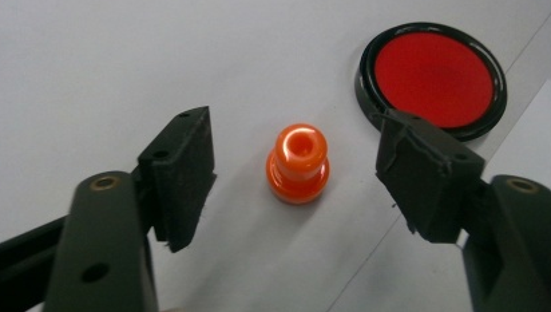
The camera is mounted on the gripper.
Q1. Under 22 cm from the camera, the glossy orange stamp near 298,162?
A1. Yes.

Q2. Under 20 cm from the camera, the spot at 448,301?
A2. Yes.

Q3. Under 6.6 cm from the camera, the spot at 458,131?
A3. No.

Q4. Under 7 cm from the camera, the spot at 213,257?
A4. No.

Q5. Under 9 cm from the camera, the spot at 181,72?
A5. No.

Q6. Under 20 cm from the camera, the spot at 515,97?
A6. Yes.

